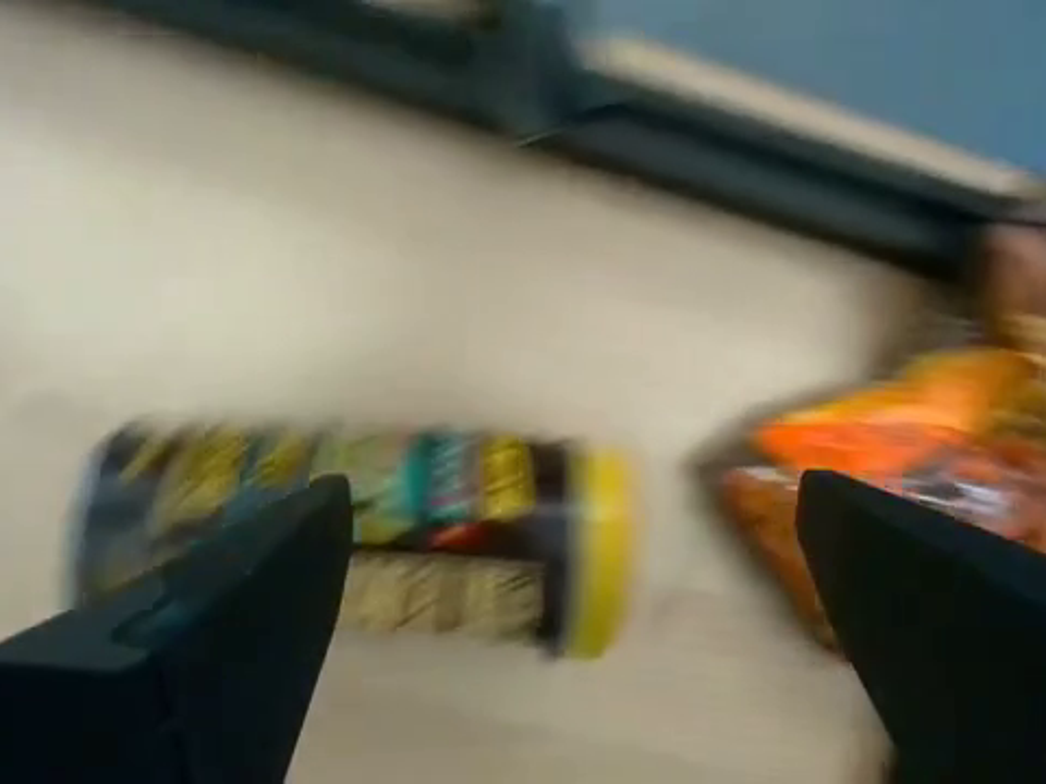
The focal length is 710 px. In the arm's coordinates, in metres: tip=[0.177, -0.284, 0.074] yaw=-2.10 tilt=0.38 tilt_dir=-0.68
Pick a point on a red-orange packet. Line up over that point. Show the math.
Red-orange packet: pixel (938, 467)
Spot straight below the gripper: (529, 469)
Gap right in the picture ≈ 0.100 m
Gap up in the picture ≈ 0.001 m
Picture right, in the arm's axes = (cos(yaw), sin(yaw)) = (cos(-2.10), sin(-2.10)) = (-0.505, -0.863)
Picture up, in the arm's axes = (-sin(yaw), cos(yaw)) = (0.863, -0.505)
Move = gap right × picture right + gap up × picture up = 0.100 × (-0.505, -0.863) + 0.001 × (0.863, -0.505) = (-0.050, -0.087) m
Goal = tip + move = (0.177, -0.284) + (-0.050, -0.087) = (0.127, -0.371) m
Distance to move = √((-0.050)² + (-0.087)²) = 0.100 m
Lined up before the move (within 0.02 m)? 0.100 ≥ 0.02, so no
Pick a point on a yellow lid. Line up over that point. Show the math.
Yellow lid: pixel (602, 554)
Spot straight below the gripper: (529, 469)
Gap right in the picture ≈ 0.016 m
Gap up in the picture ≈ -0.018 m
Picture right, in the arm's axes = (cos(yaw), sin(yaw)) = (cos(-2.10), sin(-2.10)) = (-0.505, -0.863)
Picture up, in the arm's axes = (-sin(yaw), cos(yaw)) = (0.863, -0.505)
Move = gap right × picture right + gap up × picture up = 0.016 × (-0.505, -0.863) + (-0.018) × (0.863, -0.505) = (-0.024, -0.005) m
Goal = tip + move = (0.177, -0.284) + (-0.024, -0.005) = (0.153, -0.289) m
Distance to move = √((-0.024)² + (-0.005)²) = 0.025 m
Lined up before the move (within 0.02 m)? 0.025 ≥ 0.02, so no
